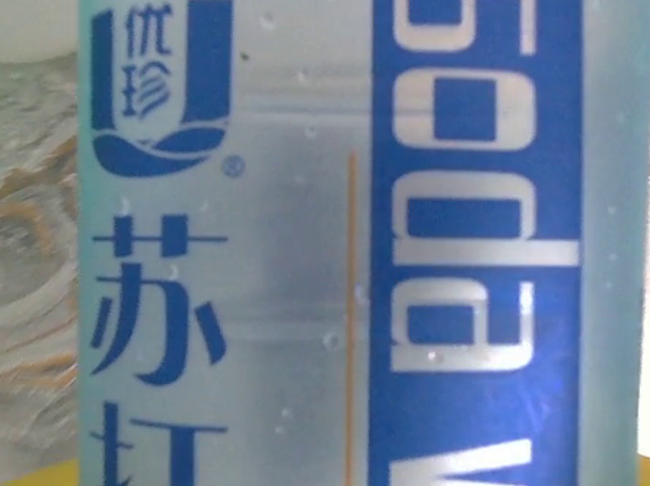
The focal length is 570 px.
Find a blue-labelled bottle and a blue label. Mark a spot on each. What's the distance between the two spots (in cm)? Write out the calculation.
Blue-labelled bottle: at (366, 112), depth ≈ 5.0 cm
Blue label: at (477, 25), depth ≈ 5.0 cm
Offset across the image ≈ 1.2 cm
Depth offset = 5.0 - 5.0 = 0.0 cm
Straight-line distance = √(offset across the image² + depth offset²) = √(1.2² + 0.0²) = 1.2 cm
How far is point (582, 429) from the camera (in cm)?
5.1
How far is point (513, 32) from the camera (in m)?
0.050
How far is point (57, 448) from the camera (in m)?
0.123
